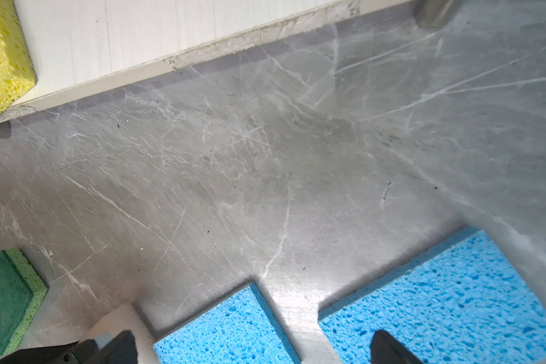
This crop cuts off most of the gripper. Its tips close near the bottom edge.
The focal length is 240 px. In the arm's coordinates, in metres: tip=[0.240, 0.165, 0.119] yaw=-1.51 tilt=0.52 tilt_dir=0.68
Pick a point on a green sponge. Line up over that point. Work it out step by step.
Green sponge: at (8, 302)
Going straight down, the gripper lands at: (296, 266)
Gap right in the image ~ -0.341 m
Gap up in the image ~ -0.066 m
Image right, in the arm's axes = (cos(yaw), sin(yaw)) = (cos(-1.51), sin(-1.51)) = (0.061, -0.998)
Image up, in the arm's axes = (-sin(yaw), cos(yaw)) = (0.998, 0.061)
Move = gap right * image right + gap up * image up = -0.341 * (0.061, -0.998) + (-0.066) * (0.998, 0.061) = (-0.087, 0.336) m
New position = tip + move = (0.240, 0.165) + (-0.087, 0.336) = (0.153, 0.501) m
Length of the move = sqrt((-0.087)**2 + 0.336**2) = 0.347 m
Lined up to begin with (within 0.02 m)? 0.347 >= 0.02, so no
